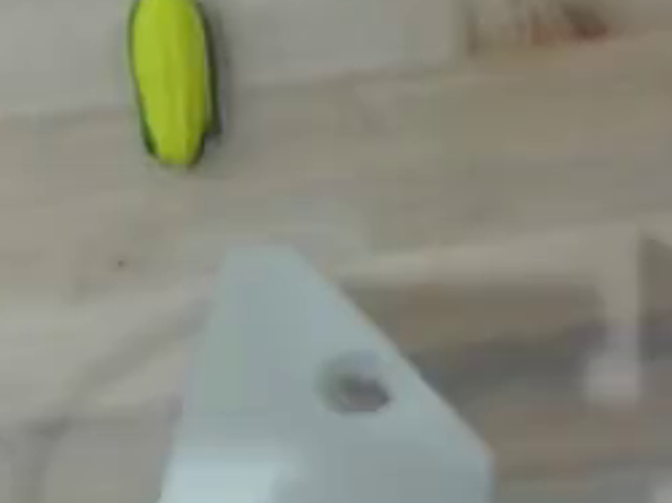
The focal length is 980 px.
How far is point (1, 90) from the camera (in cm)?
48.9
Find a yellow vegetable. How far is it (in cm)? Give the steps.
Position in the image: (170, 28)
Edge pixels: (133, 66), (213, 59)
Span in pixels = √((213 - 133)² + (66 - 59)²) = 80 px
Real span ≈ 3.7 cm
Depth = focal length × real span / span in pixels = 980 × 3.7 / 80 = 45.3 cm
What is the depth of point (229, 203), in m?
0.48
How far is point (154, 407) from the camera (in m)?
0.45
